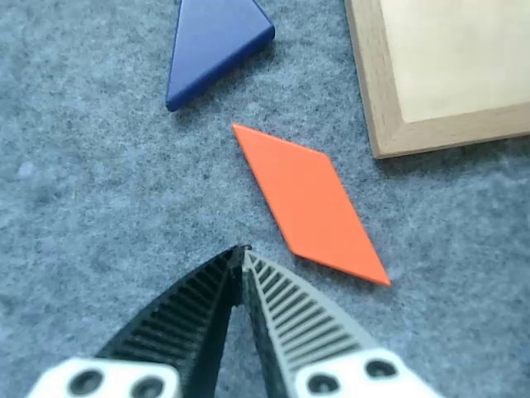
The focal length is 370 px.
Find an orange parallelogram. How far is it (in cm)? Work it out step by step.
Pixel: (311, 202)
Endpoints: (275, 222), (344, 188)
Span in the image = √((344 − 275)² + (222 − 188)²) = 77 px
Actual span ≈ 2.5 cm
Distance = focal length × actual span ÷ span in the image = 370 × 2.5 ÷ 77 = 12.0 cm
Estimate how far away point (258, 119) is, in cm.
13.4
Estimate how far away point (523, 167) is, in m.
0.129
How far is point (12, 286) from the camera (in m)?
0.135
